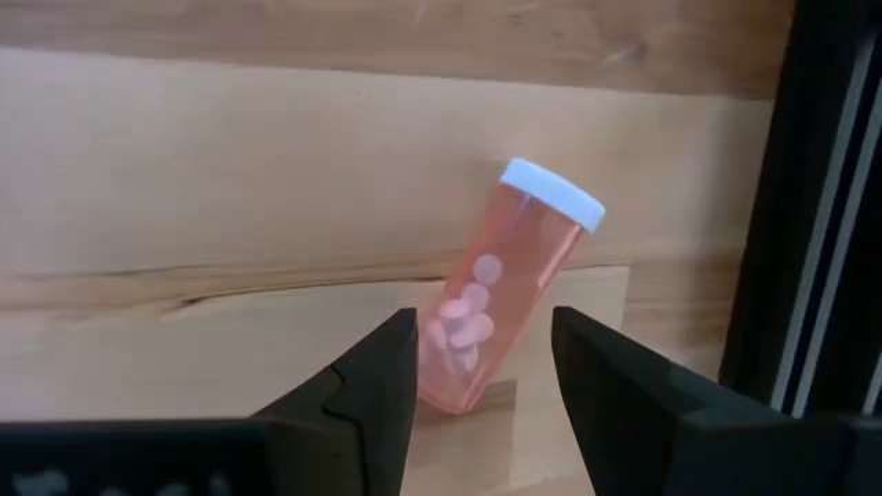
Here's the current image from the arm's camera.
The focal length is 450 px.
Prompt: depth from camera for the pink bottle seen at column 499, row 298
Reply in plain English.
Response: Measured from the camera, the pink bottle seen at column 499, row 298 is 12.2 cm away.

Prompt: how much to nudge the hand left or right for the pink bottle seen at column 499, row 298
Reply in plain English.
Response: Compared with the fingertips, the pink bottle seen at column 499, row 298 sits off to the side by 0.3 cm to the right.

